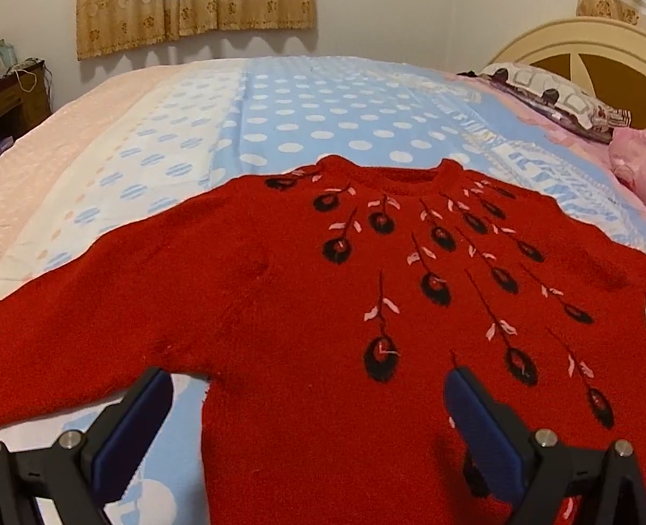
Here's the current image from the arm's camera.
Input: Distance of pixel (581, 331) from the lens?
A) 17.6cm B) 27.0cm C) 11.5cm
Output: A)
Input: Estimate the camera's range to pixel (381, 382).
A) 15.7cm B) 26.6cm C) 9.2cm
Output: A)
Input: quick q: pixel (151, 57) under 110cm from the cam?
A) No B) Yes
Output: A)
Input: Which of pixel (319, 24) and pixel (465, 267) is the camera farther from?
A) pixel (319, 24) B) pixel (465, 267)
Output: A)
Input: Judging from the image, how far is pixel (381, 382) from pixel (251, 265)?
A) 1.2cm B) 11.4cm C) 5.4cm D) 2.6cm
Output: B)
Input: Distance of pixel (211, 289) from the lens?
A) 19.6cm B) 9.4cm
Output: A)
Input: For this image, determine the depth of pixel (251, 265).
A) 10.5cm B) 21.5cm
Output: B)
Input: How distant is pixel (319, 24) from pixel (465, 267)?
A) 208.2cm B) 69.1cm C) 120.0cm D) 361.4cm
Output: A)
